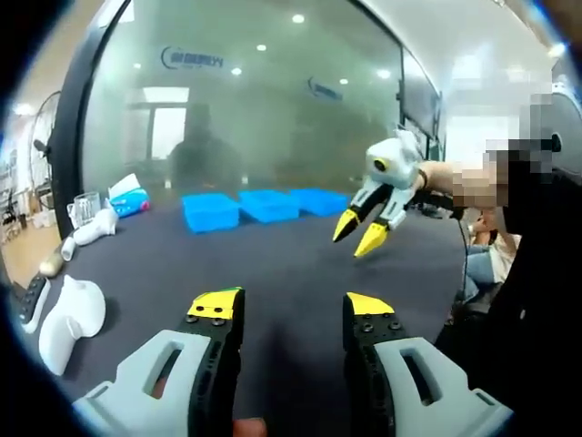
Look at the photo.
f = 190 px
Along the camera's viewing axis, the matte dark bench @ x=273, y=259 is 0.296 m out.
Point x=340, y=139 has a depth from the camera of 0.945 m.
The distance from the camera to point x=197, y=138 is 0.561 m.
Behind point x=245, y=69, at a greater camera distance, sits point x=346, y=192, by 0.508 m.
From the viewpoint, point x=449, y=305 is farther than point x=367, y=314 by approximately 0.096 m.
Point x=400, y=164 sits 0.240 m from the camera.
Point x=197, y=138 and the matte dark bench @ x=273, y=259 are 0.517 m apart.
